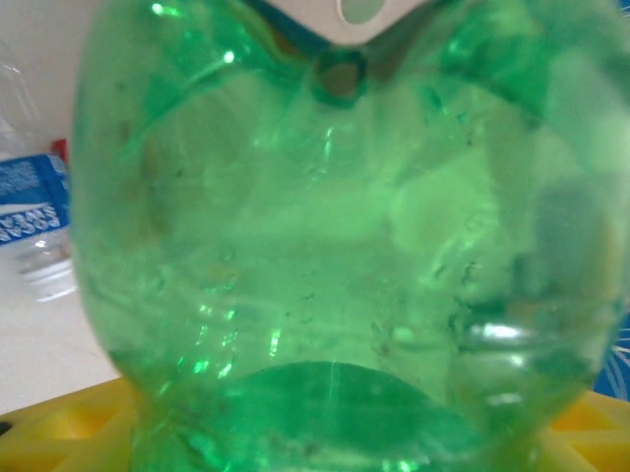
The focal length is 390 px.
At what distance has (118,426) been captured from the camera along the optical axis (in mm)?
64

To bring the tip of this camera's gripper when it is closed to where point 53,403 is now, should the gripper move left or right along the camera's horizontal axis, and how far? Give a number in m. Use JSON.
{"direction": "left", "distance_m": 0.050}

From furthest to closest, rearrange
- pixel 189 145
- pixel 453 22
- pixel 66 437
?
pixel 453 22
pixel 189 145
pixel 66 437

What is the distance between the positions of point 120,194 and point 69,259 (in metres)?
0.096

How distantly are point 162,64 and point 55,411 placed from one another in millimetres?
190

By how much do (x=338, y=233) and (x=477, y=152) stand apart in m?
0.093

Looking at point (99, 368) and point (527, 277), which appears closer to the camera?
point (527, 277)

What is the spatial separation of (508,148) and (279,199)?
134mm

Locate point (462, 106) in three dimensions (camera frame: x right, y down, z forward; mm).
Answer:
(80, -71, 211)

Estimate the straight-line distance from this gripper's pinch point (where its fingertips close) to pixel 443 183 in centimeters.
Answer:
13.8

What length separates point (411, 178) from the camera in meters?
0.195

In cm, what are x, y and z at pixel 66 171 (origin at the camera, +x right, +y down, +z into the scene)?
(-16.5, -4.2, 25.4)

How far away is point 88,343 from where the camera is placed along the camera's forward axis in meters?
0.304

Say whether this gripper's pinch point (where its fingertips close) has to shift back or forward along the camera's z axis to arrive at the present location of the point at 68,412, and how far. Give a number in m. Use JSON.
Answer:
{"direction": "back", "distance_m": 0.024}

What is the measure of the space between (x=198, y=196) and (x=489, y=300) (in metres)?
0.157

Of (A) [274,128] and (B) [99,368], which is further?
(B) [99,368]

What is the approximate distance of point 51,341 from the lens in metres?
0.283

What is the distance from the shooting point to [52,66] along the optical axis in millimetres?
305

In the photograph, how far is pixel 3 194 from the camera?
22.0 centimetres

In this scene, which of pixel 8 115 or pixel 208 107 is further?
pixel 8 115

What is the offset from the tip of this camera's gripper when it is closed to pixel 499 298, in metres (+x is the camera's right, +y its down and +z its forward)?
(0.094, -0.002, 0.107)

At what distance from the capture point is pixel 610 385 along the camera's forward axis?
585 mm

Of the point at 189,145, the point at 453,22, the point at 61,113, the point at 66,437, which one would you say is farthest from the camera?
the point at 61,113

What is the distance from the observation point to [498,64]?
0.222 m

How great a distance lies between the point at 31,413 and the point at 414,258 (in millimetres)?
156

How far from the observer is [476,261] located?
0.649ft

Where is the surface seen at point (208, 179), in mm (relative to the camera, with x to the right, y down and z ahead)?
(-54, -28, 194)
